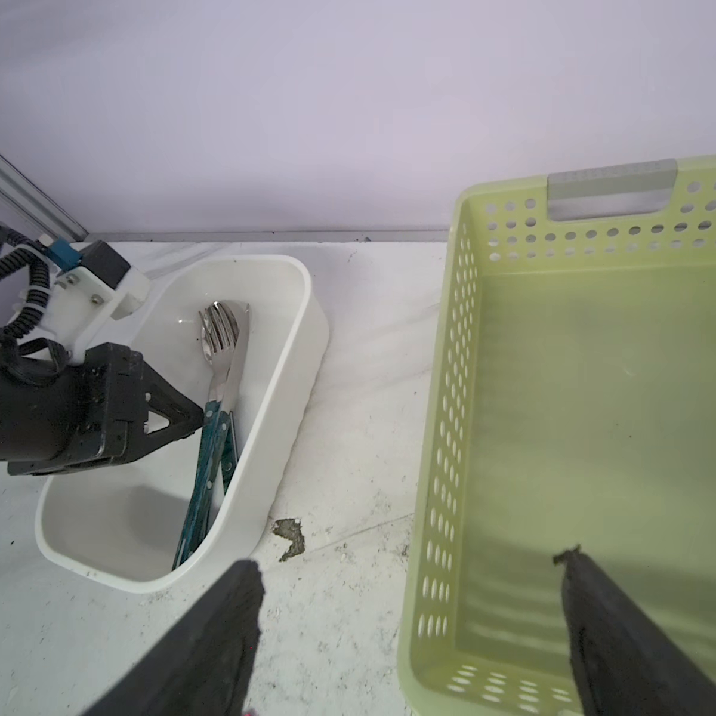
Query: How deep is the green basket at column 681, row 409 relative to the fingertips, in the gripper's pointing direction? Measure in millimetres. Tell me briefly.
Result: 154mm forward.
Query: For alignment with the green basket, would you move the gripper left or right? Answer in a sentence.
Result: I'd say right.
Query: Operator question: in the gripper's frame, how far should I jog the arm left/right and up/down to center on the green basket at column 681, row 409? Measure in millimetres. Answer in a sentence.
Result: It's 183mm to the right and 65mm down in the gripper's frame.
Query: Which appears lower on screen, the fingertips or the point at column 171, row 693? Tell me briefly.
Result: The point at column 171, row 693 is lower in the photo.
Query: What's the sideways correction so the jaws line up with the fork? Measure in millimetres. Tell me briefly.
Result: About 178mm to the left.
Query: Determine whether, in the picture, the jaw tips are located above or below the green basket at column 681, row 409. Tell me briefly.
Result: In the picture, the jaw tips are below the green basket at column 681, row 409.
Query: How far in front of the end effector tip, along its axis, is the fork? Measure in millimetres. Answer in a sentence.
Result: That'd be 313mm.
